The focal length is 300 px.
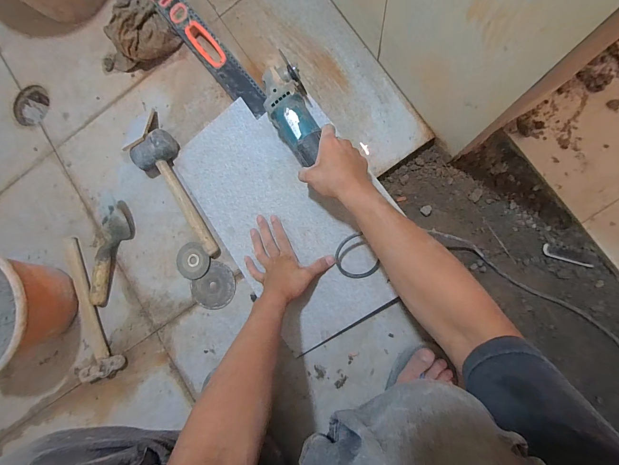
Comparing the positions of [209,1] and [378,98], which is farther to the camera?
[209,1]

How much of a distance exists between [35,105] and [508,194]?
45.37 inches

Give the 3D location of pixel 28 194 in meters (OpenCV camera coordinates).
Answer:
(-0.689, -0.094, 0.726)

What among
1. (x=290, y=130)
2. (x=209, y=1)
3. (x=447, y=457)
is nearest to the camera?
(x=447, y=457)

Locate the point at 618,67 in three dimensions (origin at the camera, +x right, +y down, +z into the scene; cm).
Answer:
(56.5, -30.1, 53.9)

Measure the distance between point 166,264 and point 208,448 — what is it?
0.451m

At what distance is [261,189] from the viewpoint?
0.598 meters

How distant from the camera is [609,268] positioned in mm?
537

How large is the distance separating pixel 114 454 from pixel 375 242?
0.359 meters

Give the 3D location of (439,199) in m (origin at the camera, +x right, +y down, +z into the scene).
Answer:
(0.265, -0.068, 0.601)

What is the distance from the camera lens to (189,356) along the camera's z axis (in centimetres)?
63.1

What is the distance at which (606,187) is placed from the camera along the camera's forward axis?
527mm

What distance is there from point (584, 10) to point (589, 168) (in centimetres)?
41.7

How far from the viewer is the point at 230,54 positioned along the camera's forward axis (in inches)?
24.48

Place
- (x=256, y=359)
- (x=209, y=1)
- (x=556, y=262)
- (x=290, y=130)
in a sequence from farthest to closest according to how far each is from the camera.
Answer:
(x=209, y=1)
(x=556, y=262)
(x=290, y=130)
(x=256, y=359)

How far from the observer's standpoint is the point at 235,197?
61.2cm

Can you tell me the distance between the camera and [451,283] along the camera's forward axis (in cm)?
33.8

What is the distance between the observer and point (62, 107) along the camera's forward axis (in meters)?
0.718

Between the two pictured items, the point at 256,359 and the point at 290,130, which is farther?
the point at 290,130

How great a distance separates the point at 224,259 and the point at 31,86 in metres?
0.675

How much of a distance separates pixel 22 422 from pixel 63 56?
875 millimetres

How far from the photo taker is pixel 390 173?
0.603 meters

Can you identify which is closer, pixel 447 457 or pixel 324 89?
pixel 447 457
